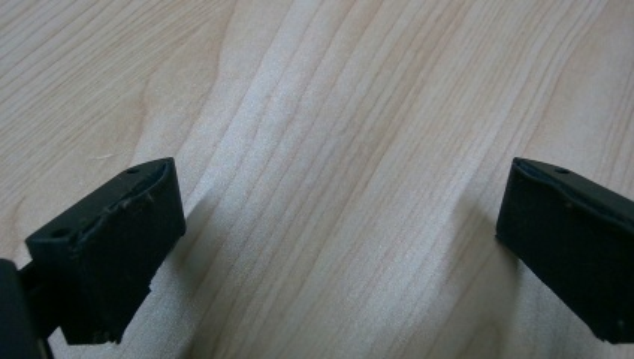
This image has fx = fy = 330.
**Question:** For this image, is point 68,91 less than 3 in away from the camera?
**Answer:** Nope.

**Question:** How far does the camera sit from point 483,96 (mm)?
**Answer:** 113

